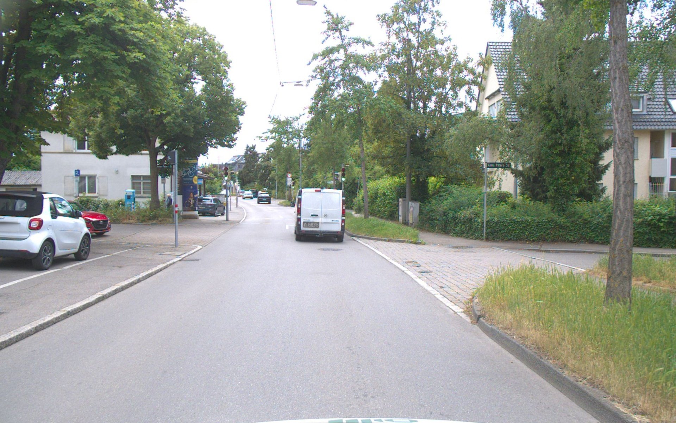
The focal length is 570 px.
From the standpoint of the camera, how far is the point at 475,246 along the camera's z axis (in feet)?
65.6

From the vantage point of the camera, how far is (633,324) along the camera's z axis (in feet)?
17.3

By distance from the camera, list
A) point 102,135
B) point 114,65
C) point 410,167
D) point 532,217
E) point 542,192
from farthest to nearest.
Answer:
point 102,135 > point 410,167 > point 542,192 > point 532,217 > point 114,65

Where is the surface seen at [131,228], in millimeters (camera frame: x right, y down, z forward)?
(-10258, 939, 27512)

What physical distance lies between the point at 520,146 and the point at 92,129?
22238 mm

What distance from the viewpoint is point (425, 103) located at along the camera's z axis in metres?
33.1

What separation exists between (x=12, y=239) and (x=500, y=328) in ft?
32.6

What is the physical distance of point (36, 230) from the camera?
11624mm

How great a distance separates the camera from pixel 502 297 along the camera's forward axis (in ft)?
24.5

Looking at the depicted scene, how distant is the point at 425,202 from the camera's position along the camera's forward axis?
109 ft

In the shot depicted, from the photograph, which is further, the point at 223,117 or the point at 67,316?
the point at 223,117

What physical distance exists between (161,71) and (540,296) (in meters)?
15.2

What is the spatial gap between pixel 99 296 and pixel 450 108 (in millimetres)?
26102

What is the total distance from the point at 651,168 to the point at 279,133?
52.6 m

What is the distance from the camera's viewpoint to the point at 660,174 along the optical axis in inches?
1389

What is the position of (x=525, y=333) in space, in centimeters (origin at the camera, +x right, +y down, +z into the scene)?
(193, 128, 605)

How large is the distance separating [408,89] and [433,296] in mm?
24110

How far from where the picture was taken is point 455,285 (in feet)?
34.9

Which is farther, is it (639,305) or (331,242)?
(331,242)

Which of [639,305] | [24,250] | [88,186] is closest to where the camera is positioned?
[639,305]

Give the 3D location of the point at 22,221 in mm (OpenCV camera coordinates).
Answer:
(-6540, 252, 11573)

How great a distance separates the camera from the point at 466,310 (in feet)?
27.1

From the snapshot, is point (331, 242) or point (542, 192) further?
point (542, 192)
